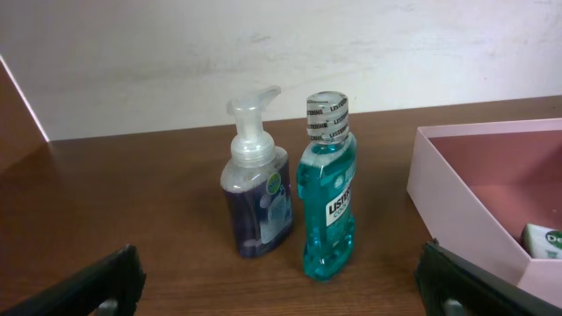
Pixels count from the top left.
[request] Planning a pinch grasp on the mouthwash bottle at pixel [327, 190]: how wide is it (centimeters)? Roughly is fine. Tell me briefly.
[reply] 4 centimeters or so.
[request] How far into the scene is the mouthwash bottle at pixel [327, 190], counting from the camera (centimeters)? Roughly is fine. Tell me briefly.
[reply] Depth: 22 centimeters.
